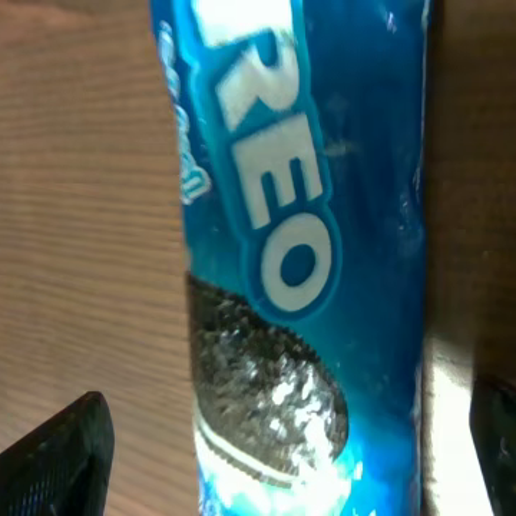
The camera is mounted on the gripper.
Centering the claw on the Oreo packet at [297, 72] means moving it zero inches right and three inches up.
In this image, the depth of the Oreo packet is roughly three inches.
